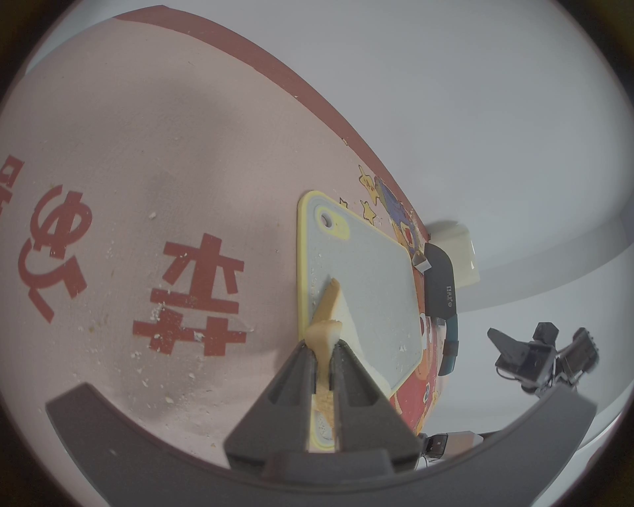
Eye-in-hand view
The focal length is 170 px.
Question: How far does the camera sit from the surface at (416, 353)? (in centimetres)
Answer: 22.3 centimetres

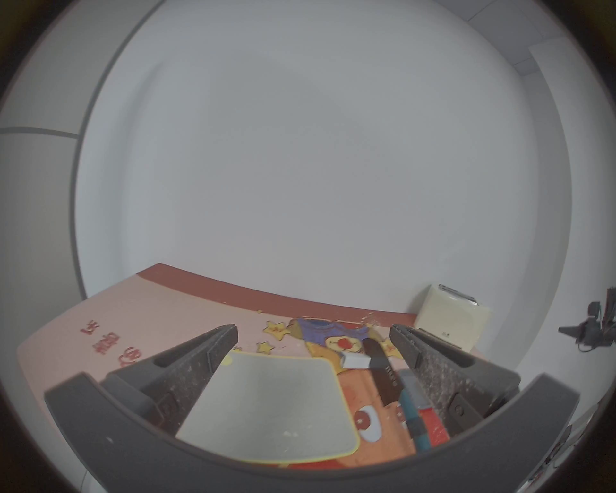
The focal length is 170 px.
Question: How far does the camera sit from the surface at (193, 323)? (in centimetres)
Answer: 24.5 centimetres

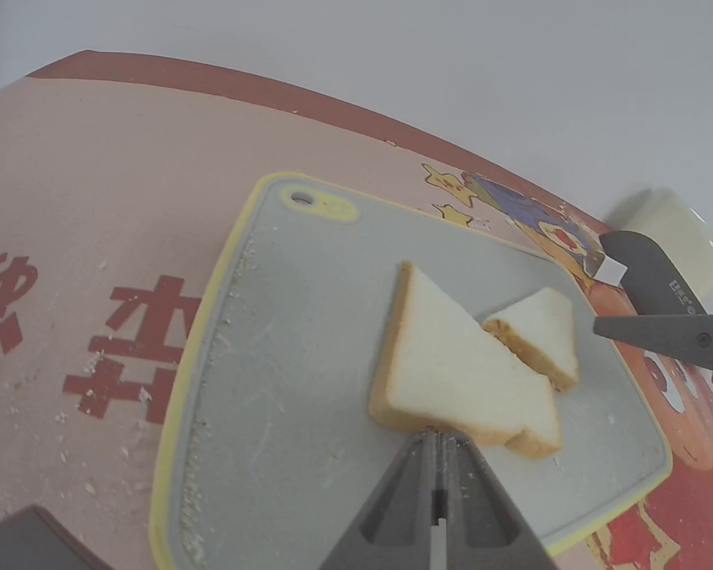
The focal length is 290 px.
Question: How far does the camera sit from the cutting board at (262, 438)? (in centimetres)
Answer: 7.9 centimetres

